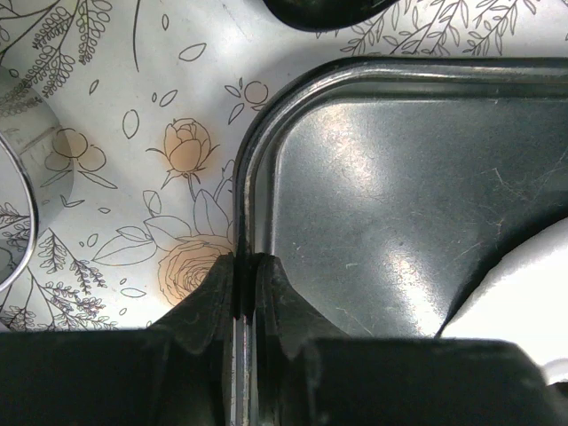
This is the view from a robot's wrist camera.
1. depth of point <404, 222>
It's roughly 15.8 cm from the lens.
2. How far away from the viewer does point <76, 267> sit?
14.4 cm.
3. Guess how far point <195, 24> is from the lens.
Somewhere near 11.2 cm.
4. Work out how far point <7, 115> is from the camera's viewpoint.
I'd estimate 10.2 cm.
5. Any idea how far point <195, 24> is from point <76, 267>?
It comes to 10.1 cm.
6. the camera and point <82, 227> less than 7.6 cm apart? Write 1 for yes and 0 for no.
0
